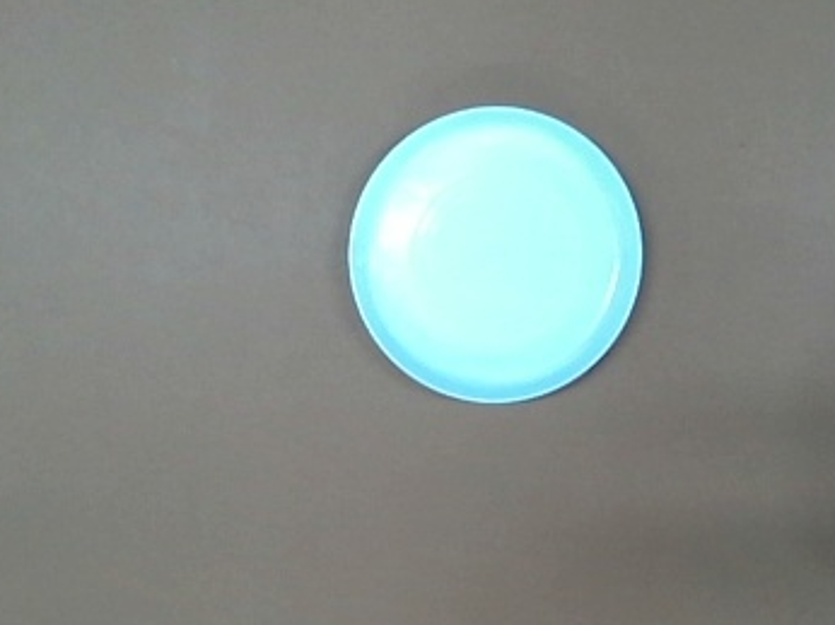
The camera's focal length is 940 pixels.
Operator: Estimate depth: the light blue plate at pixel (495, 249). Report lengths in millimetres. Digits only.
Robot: 603
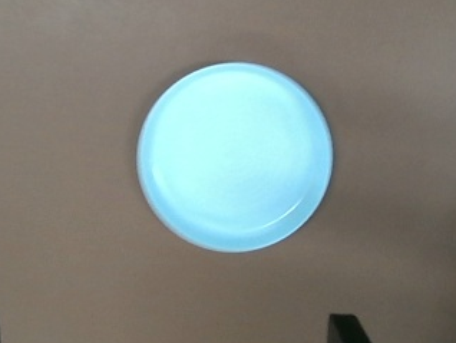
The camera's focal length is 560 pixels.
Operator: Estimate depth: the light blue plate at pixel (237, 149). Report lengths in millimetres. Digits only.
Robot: 550
